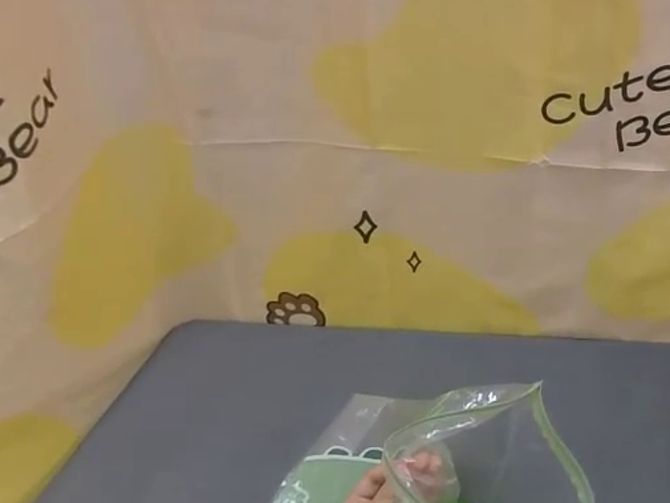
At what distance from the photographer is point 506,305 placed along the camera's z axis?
2.367 feet

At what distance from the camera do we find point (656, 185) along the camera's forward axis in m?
0.568

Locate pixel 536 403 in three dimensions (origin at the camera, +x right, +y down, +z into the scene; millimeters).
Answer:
(146, 127, 447)

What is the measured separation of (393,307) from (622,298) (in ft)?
0.910

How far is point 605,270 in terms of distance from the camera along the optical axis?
0.650m

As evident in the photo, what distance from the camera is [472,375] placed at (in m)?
0.719

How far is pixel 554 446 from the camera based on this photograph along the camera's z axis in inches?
17.59

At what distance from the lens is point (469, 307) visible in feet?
2.440

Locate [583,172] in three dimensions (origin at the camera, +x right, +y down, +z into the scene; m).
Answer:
(0.240, -0.088, 0.586)

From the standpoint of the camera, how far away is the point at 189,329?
862mm

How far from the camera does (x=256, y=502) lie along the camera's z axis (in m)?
0.624

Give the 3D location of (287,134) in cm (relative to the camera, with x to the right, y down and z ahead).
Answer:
(-4.2, -13.0, 67.7)

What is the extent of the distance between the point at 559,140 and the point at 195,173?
38.5cm

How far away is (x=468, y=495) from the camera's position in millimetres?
557
